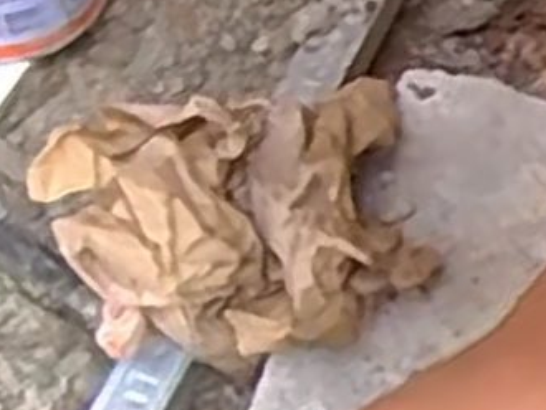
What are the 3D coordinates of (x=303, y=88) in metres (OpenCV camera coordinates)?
(0.016, -0.060, 0.661)

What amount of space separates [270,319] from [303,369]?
0.039 m

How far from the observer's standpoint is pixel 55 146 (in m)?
0.502

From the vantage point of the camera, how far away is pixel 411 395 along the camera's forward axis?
0.353 meters

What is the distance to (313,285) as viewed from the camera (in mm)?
516

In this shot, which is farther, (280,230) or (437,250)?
(437,250)

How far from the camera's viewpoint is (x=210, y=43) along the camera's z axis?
2.224 ft

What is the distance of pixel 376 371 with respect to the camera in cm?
56.6

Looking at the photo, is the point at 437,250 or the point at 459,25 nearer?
the point at 437,250

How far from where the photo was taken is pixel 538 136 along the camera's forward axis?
0.625m

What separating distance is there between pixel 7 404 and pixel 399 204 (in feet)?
0.686

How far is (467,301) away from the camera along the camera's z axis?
0.578 metres

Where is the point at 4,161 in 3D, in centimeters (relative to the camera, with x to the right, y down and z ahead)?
(-13.2, -2.1, 62.3)

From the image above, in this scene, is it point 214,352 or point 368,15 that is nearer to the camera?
point 214,352

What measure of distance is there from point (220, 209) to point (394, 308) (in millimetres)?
108

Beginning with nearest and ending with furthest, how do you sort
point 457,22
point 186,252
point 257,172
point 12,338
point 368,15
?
point 186,252 < point 257,172 < point 12,338 < point 368,15 < point 457,22

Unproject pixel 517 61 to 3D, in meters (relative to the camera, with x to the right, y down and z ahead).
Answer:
(0.142, -0.084, 0.751)

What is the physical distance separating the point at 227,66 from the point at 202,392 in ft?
0.560

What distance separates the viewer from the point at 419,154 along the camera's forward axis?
62.6 cm

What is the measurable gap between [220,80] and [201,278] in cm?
20.0

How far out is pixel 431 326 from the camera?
0.572 m

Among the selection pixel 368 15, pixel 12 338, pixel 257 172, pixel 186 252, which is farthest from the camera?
pixel 368 15

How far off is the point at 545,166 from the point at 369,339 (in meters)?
0.124
